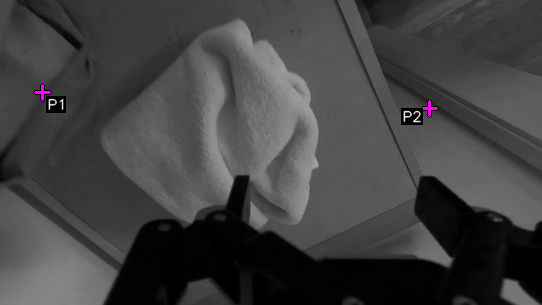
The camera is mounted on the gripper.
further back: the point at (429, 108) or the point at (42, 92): point at (429, 108)
